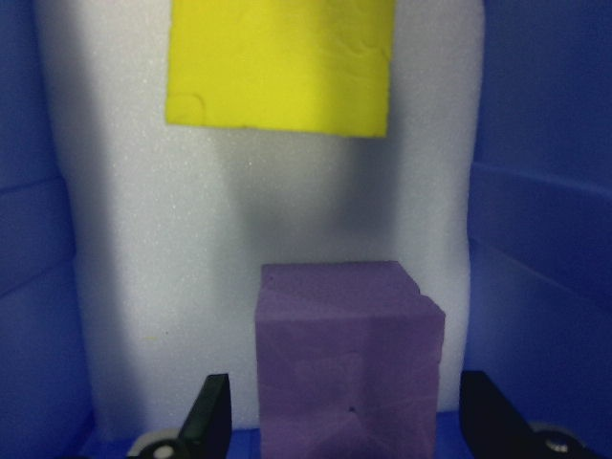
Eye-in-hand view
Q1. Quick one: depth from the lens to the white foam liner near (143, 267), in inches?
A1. Approximately 7.4 inches.

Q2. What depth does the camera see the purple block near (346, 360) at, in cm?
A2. I'd estimate 13.8 centimeters.

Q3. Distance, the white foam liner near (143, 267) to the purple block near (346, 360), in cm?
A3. Somewhere around 9.9 centimeters.

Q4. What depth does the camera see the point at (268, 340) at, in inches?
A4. It's about 5.3 inches away.

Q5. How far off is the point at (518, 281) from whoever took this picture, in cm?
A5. Depth: 16.1 centimeters.

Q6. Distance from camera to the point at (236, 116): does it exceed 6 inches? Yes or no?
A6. no

